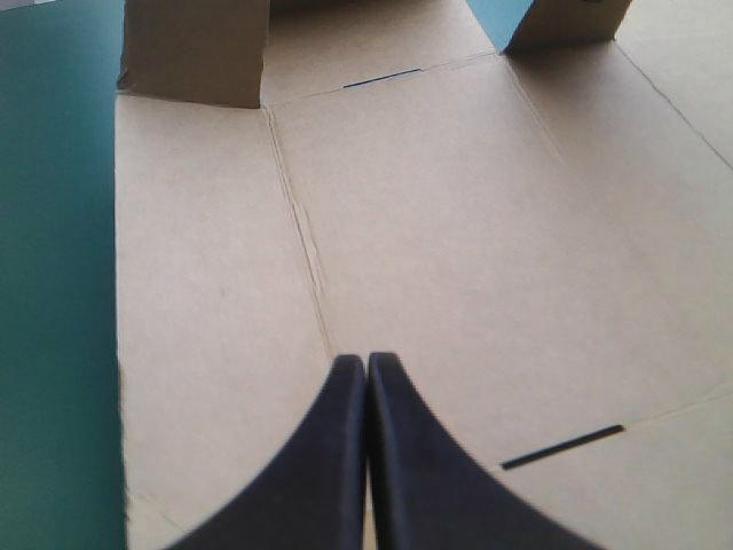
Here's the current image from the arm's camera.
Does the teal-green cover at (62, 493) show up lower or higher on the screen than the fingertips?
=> lower
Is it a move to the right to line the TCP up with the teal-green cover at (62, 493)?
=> no
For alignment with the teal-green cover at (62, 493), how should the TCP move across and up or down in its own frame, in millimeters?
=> left by 133 millimeters, then down by 119 millimeters
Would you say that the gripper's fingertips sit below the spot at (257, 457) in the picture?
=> no
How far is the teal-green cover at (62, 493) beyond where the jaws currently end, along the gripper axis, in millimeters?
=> 97 millimeters
